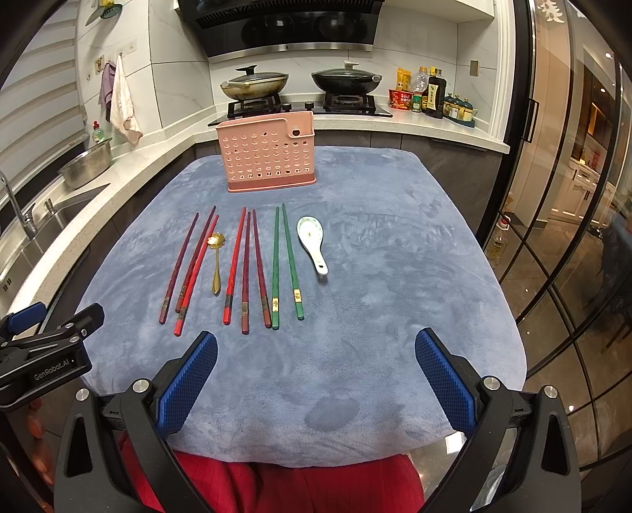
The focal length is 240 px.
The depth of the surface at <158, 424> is five centimetres.
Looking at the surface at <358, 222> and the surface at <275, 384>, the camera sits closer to the surface at <275, 384>.
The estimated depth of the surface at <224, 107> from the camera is one hundred fifteen centimetres.
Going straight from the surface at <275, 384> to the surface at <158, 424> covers seventeen centimetres.
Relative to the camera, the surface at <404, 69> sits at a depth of ninety-eight centimetres.
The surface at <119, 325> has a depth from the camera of twenty-five centimetres.
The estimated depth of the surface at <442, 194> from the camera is forty-six centimetres.
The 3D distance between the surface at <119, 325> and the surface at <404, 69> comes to one hundred fifty-nine centimetres.
